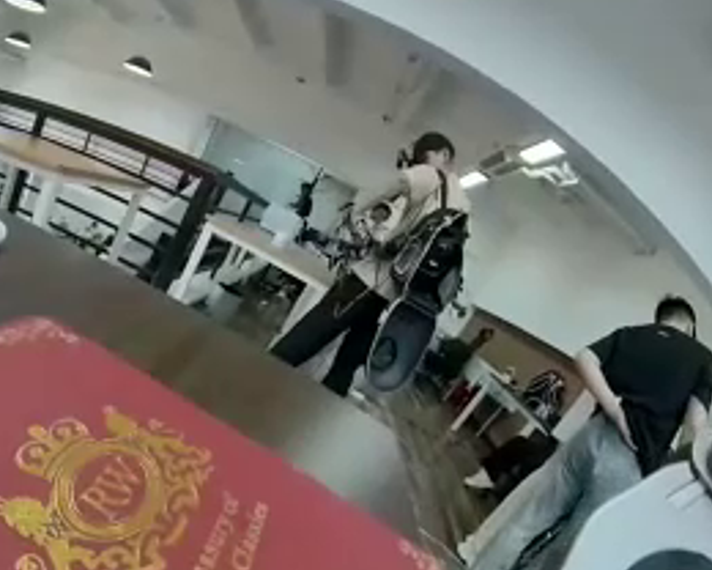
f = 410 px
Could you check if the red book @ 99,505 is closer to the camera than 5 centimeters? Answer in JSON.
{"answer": false}

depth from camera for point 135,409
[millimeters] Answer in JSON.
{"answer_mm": 165}

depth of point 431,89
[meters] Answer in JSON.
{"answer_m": 5.910}

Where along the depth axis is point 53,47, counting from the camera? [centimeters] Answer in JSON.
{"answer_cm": 423.8}

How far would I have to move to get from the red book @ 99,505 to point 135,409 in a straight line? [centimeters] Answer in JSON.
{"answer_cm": 6.5}

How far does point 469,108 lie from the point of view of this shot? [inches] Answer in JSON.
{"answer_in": 233.2}

